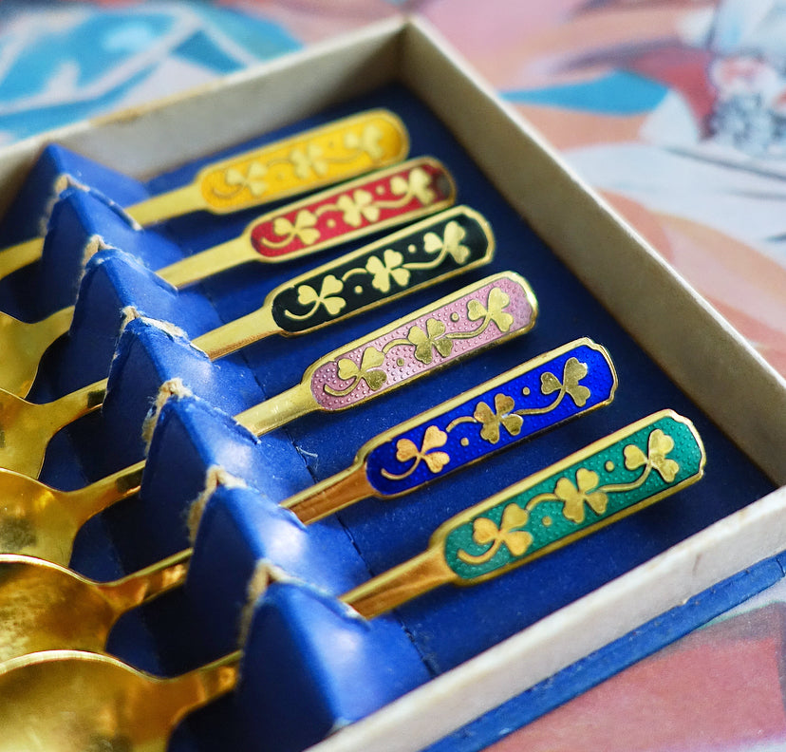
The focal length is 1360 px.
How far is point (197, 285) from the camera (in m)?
0.180
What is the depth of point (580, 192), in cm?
17.2
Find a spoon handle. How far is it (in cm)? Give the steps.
Pixel: (547, 510)
Endpoints: (353, 607), (698, 436)
Size in pixels = √((698 − 353)² + (607 − 436)²) = 385 px
Real size ≈ 4.3 cm
Depth = focal length × real size ÷ size in pixels = 1360 × 4.3 ÷ 385 = 15.2 cm
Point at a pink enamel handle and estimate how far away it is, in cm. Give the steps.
Pixel: (426, 342)
Endpoints: (312, 393), (533, 292)
Size in pixels = √((533 − 312)² + (393 − 292)²) = 243 px
Real size ≈ 3.0 cm
Depth = focal length × real size ÷ size in pixels = 1360 × 3.0 ÷ 243 = 16.8 cm
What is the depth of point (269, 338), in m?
0.174
